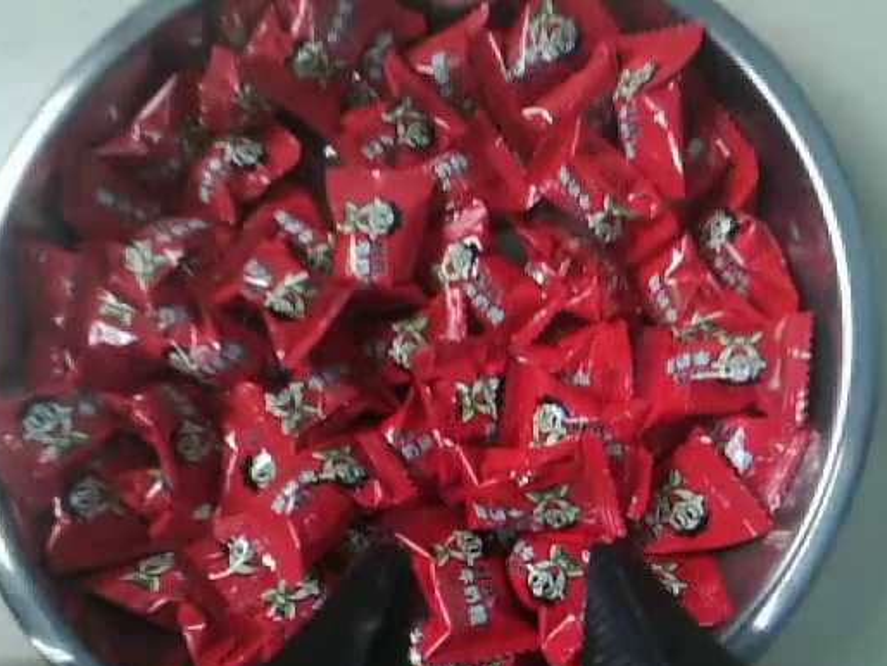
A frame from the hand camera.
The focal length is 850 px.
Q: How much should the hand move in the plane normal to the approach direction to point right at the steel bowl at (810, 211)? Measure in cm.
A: Right: 7.9 centimeters / up: 3.6 centimeters
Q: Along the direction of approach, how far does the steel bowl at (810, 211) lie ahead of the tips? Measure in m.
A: Roughly 0.112 meters
